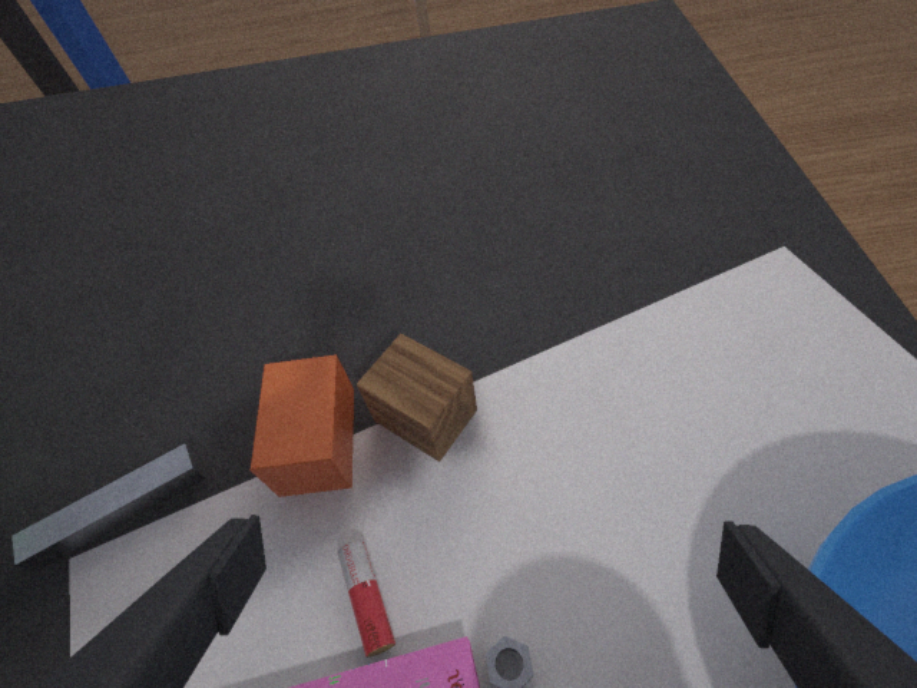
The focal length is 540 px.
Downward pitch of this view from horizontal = 55°
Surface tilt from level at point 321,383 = 0°
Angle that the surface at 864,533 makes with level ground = 61°
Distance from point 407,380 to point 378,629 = 0.117 meters
